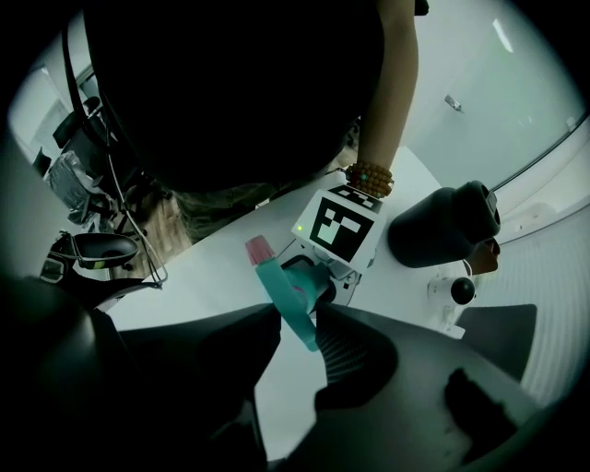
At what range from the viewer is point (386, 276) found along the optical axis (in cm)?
27.2

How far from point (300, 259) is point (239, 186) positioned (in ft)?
0.47

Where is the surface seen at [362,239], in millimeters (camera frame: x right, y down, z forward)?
(59, 3, 118)

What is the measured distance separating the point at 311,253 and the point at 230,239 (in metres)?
0.18

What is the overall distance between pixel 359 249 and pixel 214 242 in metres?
0.27

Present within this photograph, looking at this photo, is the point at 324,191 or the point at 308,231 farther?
the point at 308,231

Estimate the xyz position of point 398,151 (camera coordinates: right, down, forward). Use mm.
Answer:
(397, -329, 424)

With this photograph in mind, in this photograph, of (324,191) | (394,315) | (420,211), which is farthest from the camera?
(394,315)

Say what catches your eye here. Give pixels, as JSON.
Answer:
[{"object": "bead bracelet", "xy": [369, 177]}]

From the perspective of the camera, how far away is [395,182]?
36.2 cm

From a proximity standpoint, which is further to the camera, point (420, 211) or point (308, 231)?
point (420, 211)

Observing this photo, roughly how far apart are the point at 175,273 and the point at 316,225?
31.4cm

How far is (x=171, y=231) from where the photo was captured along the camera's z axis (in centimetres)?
91.6

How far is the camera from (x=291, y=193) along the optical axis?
31.6 centimetres

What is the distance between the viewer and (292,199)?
31.1 cm

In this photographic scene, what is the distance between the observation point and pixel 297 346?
222mm

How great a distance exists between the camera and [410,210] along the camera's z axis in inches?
9.54

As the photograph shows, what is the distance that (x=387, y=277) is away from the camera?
0.890ft
